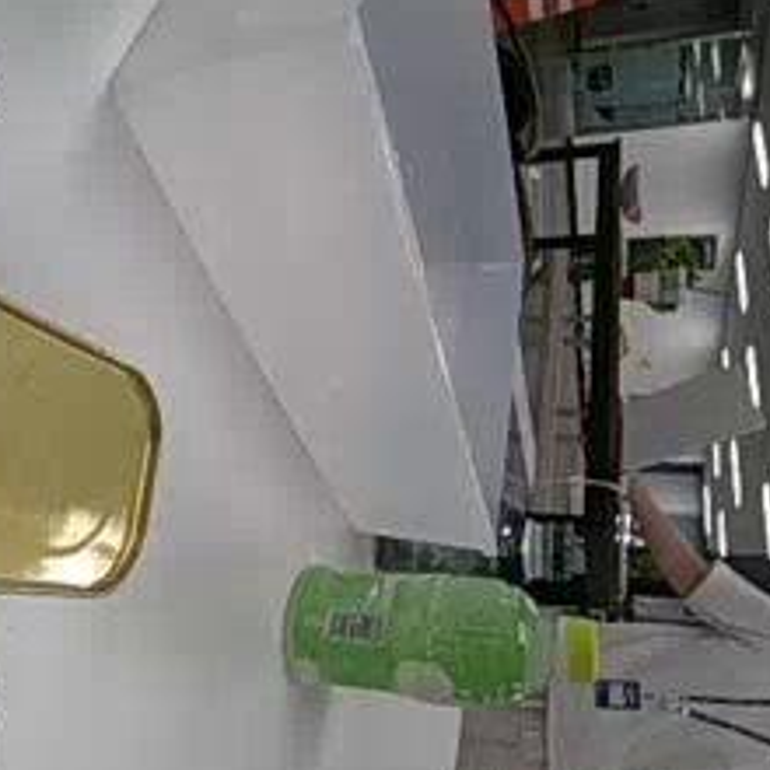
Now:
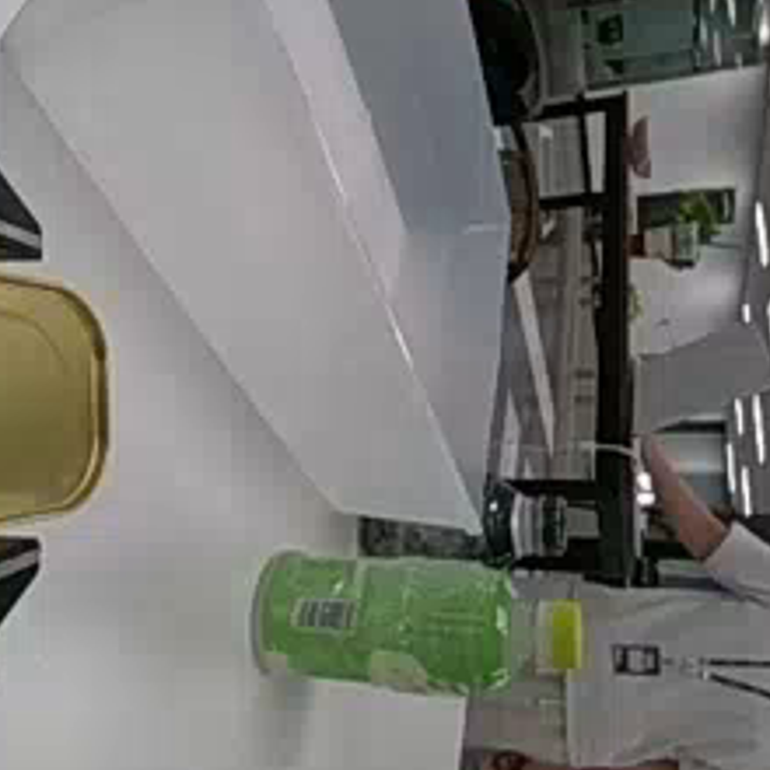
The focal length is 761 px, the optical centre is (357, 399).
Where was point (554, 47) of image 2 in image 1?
[547, 92]
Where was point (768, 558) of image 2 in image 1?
[749, 597]
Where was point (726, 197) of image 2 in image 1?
[708, 244]
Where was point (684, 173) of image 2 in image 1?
[669, 219]
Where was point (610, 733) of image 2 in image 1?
[590, 766]
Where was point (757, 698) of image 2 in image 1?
[735, 735]
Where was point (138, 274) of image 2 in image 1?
[204, 297]
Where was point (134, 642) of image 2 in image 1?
[186, 642]
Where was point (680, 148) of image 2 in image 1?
[666, 196]
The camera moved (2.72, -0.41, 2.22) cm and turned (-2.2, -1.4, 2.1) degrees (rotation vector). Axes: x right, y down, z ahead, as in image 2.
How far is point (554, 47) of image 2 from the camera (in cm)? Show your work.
In image 1: (547, 92)
Lens distortion: small
With the camera's turn undone = (547, 92) rotated by (2.2, 1.4, -2.1) degrees = (558, 48)
Shift in x = 558 - 554 = 4 px, too small to triangulate
Estimated depth ~ 874.6 cm
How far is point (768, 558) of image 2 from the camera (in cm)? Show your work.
In image 1: (749, 597)
Lens distortion: small
With the camera's turn undone = (749, 597) rotated by (2.2, 1.4, -2.1) degrees = (776, 554)
Shift in x = 776 - 768 = 8 px, too small to triangulate
Estimated depth ~ 153.9 cm
